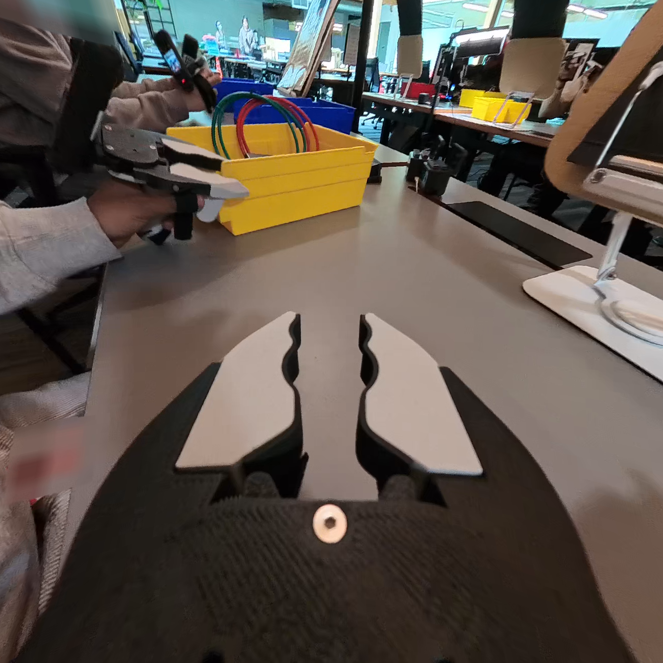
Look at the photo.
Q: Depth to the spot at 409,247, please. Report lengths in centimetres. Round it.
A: 44 cm
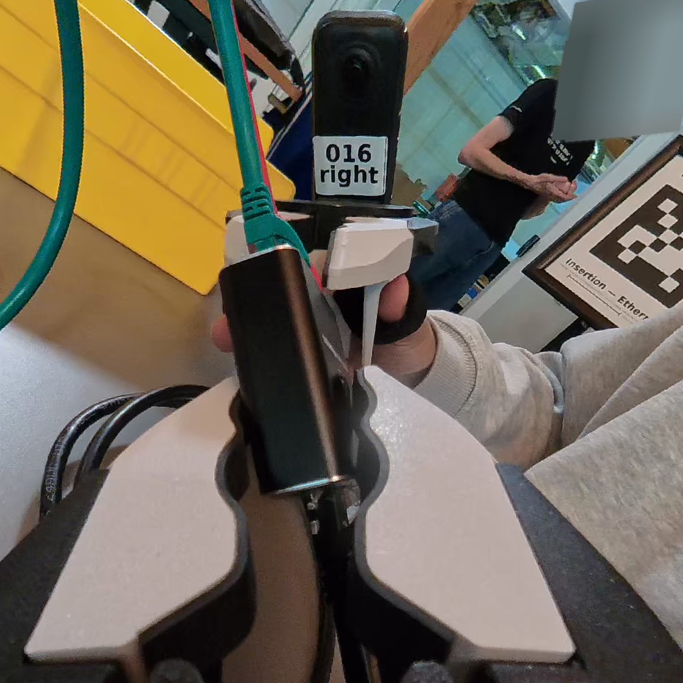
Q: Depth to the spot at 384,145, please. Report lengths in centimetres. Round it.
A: 28 cm
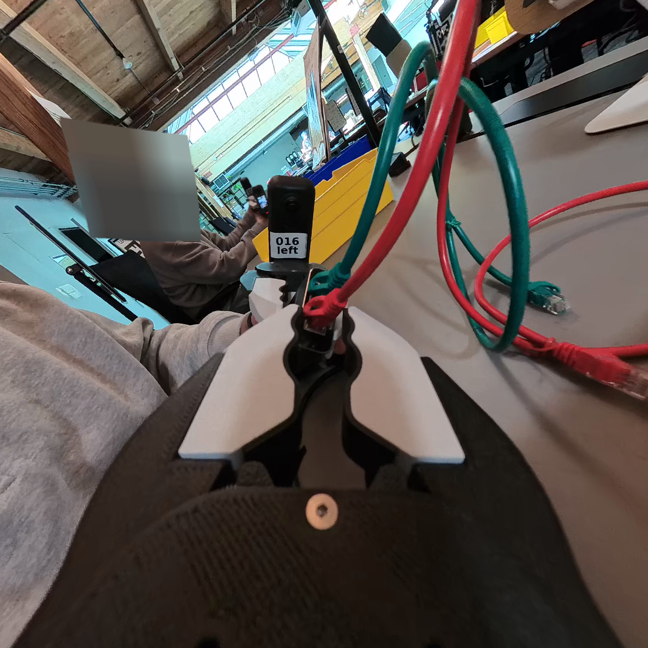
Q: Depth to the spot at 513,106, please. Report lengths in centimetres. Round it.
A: 55 cm
